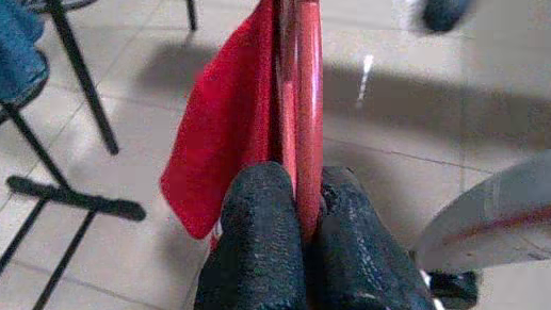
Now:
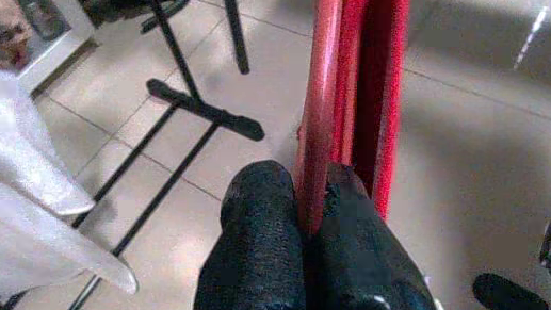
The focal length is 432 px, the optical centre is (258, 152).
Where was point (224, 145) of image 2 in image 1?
[105, 232]
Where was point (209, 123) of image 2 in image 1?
[85, 212]
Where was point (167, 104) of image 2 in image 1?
[34, 201]
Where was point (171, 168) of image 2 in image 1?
[49, 269]
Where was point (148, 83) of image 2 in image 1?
[8, 181]
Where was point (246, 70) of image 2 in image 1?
[116, 151]
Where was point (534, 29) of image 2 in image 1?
[364, 78]
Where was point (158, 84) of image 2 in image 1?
[20, 180]
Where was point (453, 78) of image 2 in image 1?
hidden
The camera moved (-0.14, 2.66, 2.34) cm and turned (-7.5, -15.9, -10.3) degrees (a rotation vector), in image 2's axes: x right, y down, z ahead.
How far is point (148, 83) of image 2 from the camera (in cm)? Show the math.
In image 1: (8, 181)
Lens distortion: small
Without the rotation = (8, 181) rotated by (7.5, 15.9, 10.3) degrees = (152, 94)
Shift in y = 94 − 83 = 11 px
Pixels from centre = 94 − 152 = -58 px
Depth = (focal length × move down − pixels from centre × move ahead) ÷ shift = (432 × 2.66 − (-58) × 2.34) ÷ 11 = (1149.12 − (-135.72)) ÷ 11 = 1284.84 ÷ 11 = 116.8 cm
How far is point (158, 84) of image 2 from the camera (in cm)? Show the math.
In image 1: (20, 180)
Lens distortion: small
Without the rotation = (20, 180) rotated by (7.5, 15.9, 10.3) degrees = (161, 95)
Shift in y = 95 − 84 = 11 px
Pixels from centre = 95 − 152 = -57 px
Depth = (focal length × move down − pixels from centre × move ahead) ÷ shift = (432 × 2.66 − (-57) × 2.34) ÷ 11 = (1149.12 − (-133.38)) ÷ 11 = 1282.5 ÷ 11 = 116.6 cm
